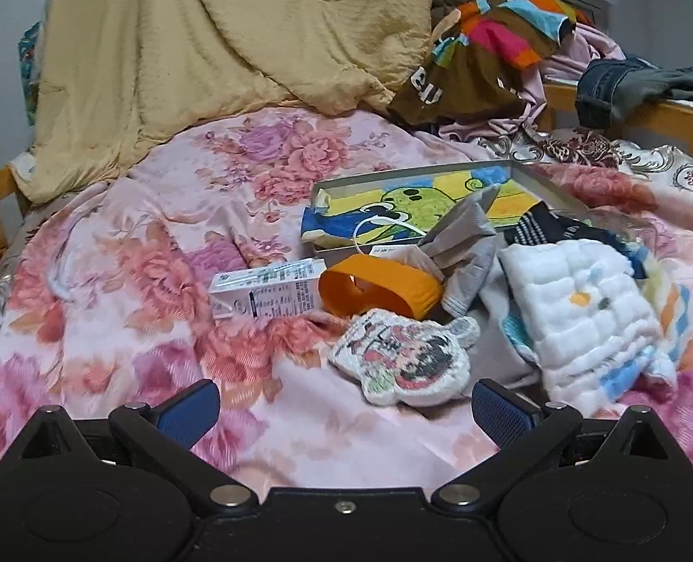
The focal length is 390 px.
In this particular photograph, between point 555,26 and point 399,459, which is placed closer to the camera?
point 399,459

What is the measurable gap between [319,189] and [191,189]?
25.9 cm

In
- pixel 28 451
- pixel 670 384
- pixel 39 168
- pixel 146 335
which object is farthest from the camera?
pixel 39 168

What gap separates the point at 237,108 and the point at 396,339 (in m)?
0.80

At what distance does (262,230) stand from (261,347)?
301 millimetres

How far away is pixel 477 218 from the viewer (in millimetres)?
251

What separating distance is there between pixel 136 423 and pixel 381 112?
932 millimetres

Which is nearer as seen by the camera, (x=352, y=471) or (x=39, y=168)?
(x=352, y=471)

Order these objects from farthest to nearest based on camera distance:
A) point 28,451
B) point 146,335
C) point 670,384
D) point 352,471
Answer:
1. point 146,335
2. point 670,384
3. point 352,471
4. point 28,451

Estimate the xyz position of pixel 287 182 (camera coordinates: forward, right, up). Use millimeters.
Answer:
(746, -115, 193)

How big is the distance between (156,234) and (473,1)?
95.4cm

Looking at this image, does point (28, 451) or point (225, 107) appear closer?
point (28, 451)

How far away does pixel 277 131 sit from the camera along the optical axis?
831 millimetres

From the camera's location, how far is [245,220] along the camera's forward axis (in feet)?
1.92

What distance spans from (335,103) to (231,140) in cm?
25.6

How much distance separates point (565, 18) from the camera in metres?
0.62

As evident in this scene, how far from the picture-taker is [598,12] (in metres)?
1.55

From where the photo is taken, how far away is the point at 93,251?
1.100ft

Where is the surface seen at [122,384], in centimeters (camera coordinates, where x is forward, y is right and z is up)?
(20.4, -13.7, -6.2)

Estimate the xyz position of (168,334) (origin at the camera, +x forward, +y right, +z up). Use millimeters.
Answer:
(290, -143, -42)

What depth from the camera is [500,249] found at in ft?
0.79

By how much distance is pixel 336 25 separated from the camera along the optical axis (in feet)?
3.28

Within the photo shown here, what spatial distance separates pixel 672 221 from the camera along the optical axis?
1.238 feet
